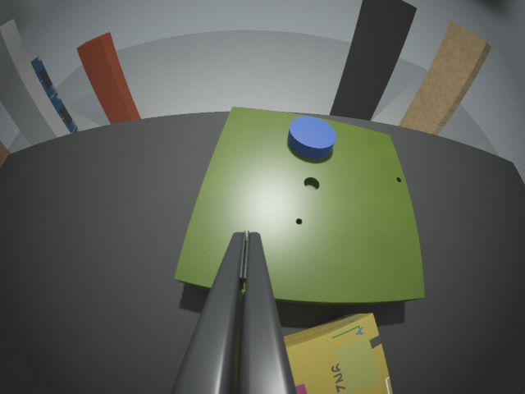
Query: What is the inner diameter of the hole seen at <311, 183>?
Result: 0.015 m
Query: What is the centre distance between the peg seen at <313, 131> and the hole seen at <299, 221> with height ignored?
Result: 0.098 m
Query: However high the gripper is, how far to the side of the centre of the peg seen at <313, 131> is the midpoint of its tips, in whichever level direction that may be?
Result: 0.141 m
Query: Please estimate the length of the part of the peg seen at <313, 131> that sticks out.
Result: 0.015 m
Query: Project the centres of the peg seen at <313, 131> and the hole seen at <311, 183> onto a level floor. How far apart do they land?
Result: 0.058 m
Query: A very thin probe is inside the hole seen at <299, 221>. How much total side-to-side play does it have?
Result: 0.006 m
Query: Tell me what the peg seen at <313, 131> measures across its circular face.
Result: 0.051 m
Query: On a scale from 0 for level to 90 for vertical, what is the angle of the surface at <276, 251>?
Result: 0 degrees
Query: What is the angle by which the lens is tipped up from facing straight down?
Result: 31 degrees
